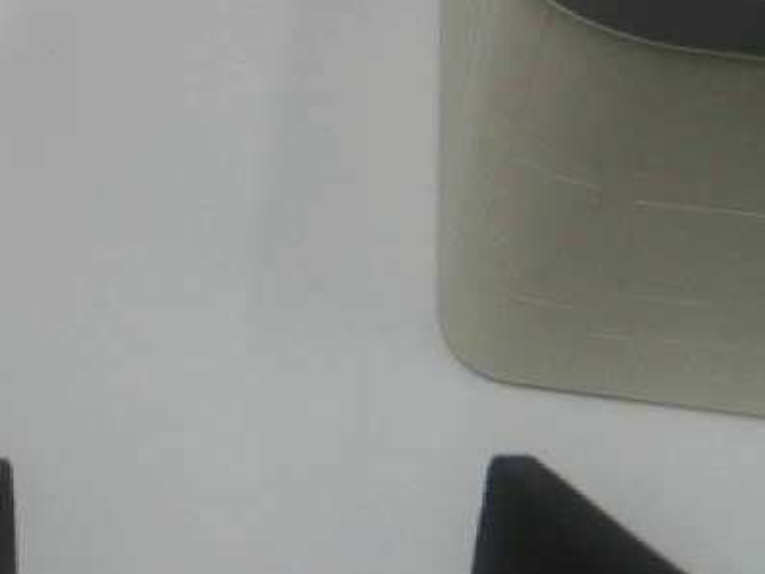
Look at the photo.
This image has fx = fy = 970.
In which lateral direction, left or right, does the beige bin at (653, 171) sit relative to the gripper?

right

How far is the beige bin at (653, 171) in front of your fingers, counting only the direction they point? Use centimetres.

20.4

